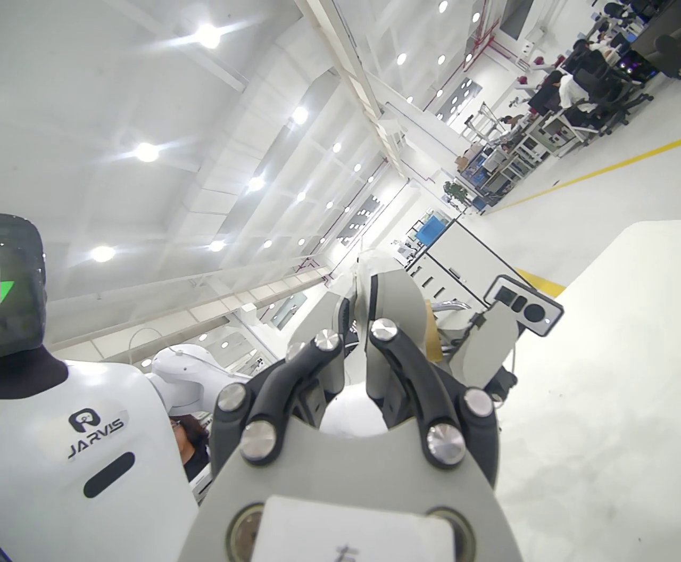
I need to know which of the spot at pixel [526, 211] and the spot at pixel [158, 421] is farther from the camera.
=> the spot at pixel [526, 211]
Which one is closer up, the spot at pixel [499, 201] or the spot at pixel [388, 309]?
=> the spot at pixel [388, 309]
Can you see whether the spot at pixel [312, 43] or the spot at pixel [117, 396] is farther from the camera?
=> the spot at pixel [312, 43]
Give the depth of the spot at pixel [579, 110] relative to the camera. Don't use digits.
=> three hundred sixty-eight centimetres
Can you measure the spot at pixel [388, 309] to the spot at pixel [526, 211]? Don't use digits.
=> five hundred twenty-two centimetres
